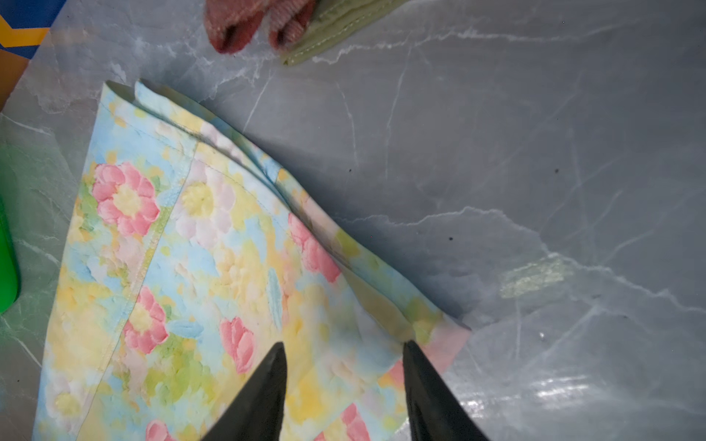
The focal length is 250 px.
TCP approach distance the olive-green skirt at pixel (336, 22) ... 0.094 m
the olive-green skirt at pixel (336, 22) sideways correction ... Left by 0.002 m
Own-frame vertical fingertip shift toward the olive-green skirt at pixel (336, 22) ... Up
